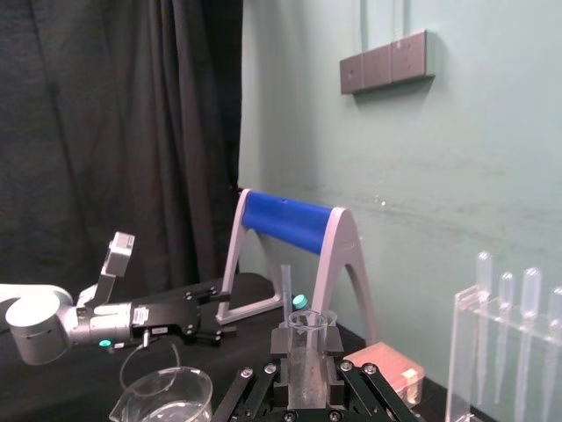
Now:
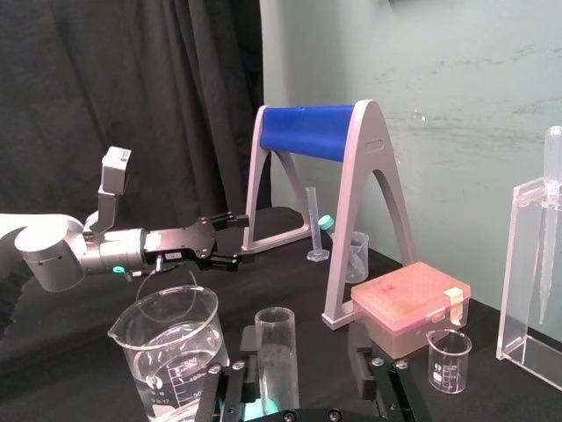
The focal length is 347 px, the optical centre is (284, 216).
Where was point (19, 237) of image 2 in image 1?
[11, 310]
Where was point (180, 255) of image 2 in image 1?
[166, 330]
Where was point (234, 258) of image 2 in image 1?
[218, 335]
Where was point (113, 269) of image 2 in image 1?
[100, 343]
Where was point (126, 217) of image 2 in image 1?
[90, 271]
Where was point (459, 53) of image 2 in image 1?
[413, 155]
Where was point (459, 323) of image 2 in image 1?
[414, 401]
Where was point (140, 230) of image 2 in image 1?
[129, 305]
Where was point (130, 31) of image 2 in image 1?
[118, 96]
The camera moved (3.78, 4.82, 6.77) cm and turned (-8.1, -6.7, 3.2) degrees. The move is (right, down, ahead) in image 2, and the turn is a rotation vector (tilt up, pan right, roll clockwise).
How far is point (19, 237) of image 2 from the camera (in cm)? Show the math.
Same point in image 1: (11, 310)
Lens distortion: small
Without the rotation = (11, 310) rotated by (8.1, 6.7, -3.2) degrees = (82, 266)
Parallax in x = 82 - 19 = 63 px
Pixels from centre = 82 - 284 = -202 px
Depth = (focal length · move right - pixels from centre · move ahead) / parallax = (347 · 3.78 - (-202) · 6.77) / 63 = (1311.66 - (-1367.54)) / 63 = 2679.2 / 63 = 42.5 cm
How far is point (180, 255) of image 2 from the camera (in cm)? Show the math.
Same point in image 1: (166, 330)
Lens distortion: small
Without the rotation = (166, 330) rotated by (8.1, 6.7, -3.2) degrees = (218, 280)
Parallax in x = 218 - 180 = 38 px
Pixels from centre = 218 - 284 = -66 px
Depth = (focal length · move right - pixels from centre · move ahead) / parallax = (347 · 3.78 - (-66) · 6.77) / 38 = (1311.66 - (-446.82)) / 38 = 1758.48 / 38 = 46.3 cm
